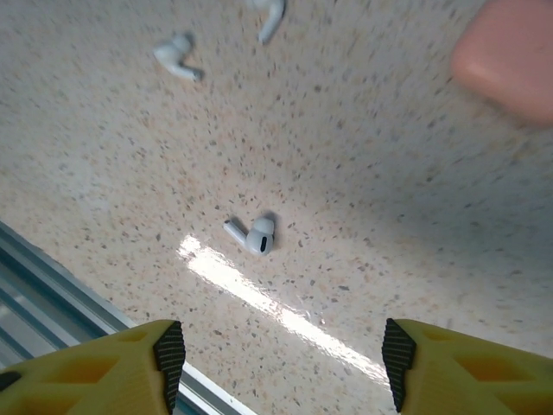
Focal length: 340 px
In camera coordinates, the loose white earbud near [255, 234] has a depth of 7.5 inches.
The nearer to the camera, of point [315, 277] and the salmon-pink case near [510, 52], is the salmon-pink case near [510, 52].
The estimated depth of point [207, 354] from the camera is 8.5 inches.
